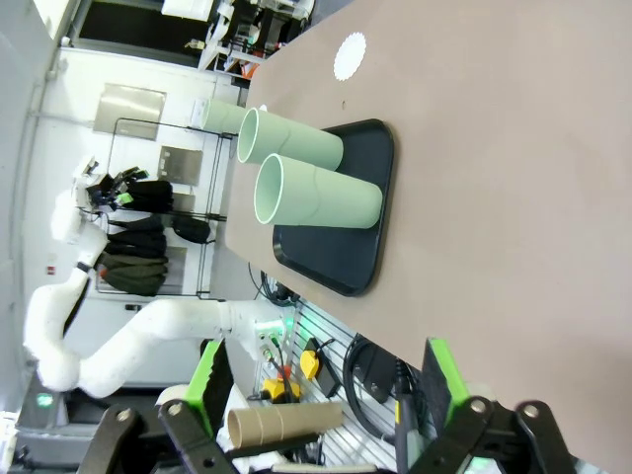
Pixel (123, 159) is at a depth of 365.3 centimeters.
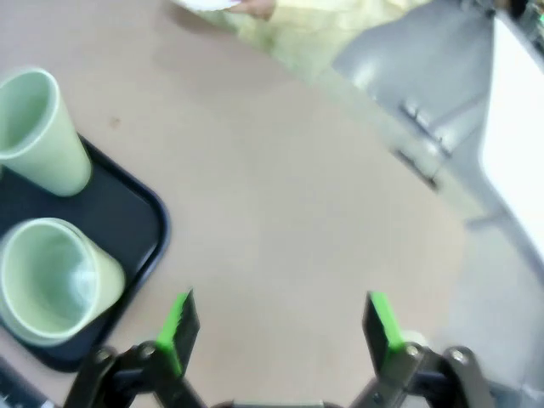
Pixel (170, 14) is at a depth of 42.0 centimeters.
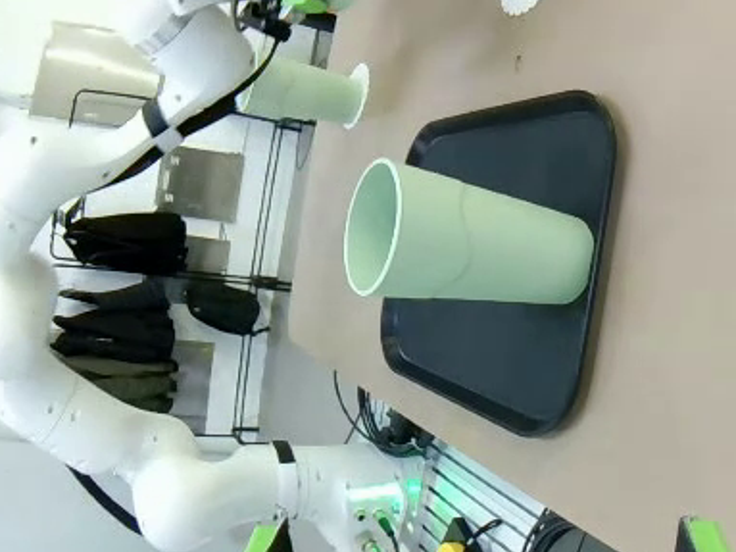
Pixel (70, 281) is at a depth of 393.8 centimeters.
